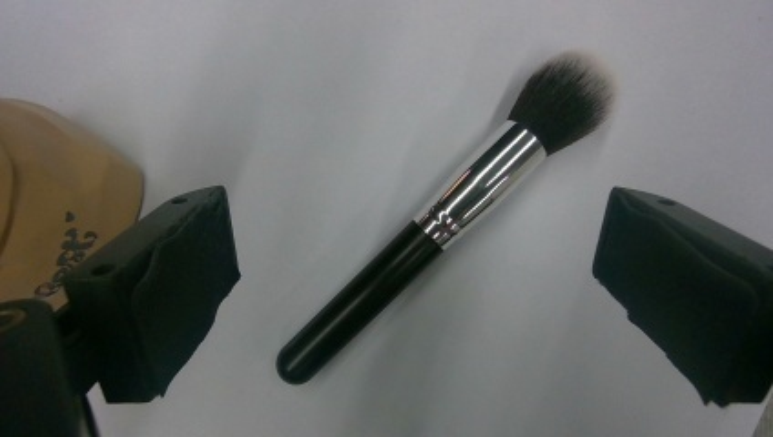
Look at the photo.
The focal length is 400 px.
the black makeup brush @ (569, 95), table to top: 26 mm.
